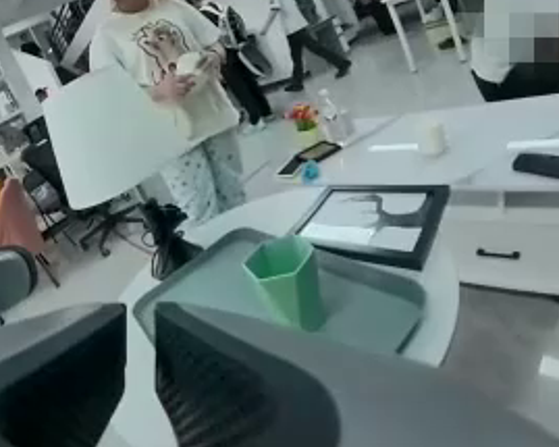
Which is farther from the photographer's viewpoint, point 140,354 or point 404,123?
point 404,123

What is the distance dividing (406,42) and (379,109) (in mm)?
844

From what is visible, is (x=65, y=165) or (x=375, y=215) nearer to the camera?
(x=65, y=165)

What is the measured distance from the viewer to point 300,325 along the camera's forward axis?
1.140 feet

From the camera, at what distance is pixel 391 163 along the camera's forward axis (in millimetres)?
1080

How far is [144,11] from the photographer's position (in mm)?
895

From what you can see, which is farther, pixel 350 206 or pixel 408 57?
pixel 408 57

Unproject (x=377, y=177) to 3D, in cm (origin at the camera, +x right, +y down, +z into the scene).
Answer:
(30.4, -13.2, 103.9)

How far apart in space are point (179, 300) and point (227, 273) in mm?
84

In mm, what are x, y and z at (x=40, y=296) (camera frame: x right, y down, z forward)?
(-1669, 641, 1891)

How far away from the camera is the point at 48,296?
1863 mm

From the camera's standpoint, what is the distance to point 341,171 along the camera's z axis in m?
1.143

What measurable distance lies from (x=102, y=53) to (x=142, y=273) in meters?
0.813

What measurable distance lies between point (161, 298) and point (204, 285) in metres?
0.076

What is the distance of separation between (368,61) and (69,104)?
4551mm

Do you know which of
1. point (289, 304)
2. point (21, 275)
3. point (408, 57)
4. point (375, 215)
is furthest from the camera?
point (408, 57)

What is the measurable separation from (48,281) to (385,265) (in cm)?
249.6

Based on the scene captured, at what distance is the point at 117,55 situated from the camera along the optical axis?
88.1 cm

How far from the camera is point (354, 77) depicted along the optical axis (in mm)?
3768

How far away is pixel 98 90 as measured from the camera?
1.122 feet

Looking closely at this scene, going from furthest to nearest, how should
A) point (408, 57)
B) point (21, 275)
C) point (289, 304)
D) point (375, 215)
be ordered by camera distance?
point (408, 57)
point (375, 215)
point (289, 304)
point (21, 275)

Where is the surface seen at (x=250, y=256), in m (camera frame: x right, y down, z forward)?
(-0.030, 0.035, 0.348)

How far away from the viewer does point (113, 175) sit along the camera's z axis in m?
0.363
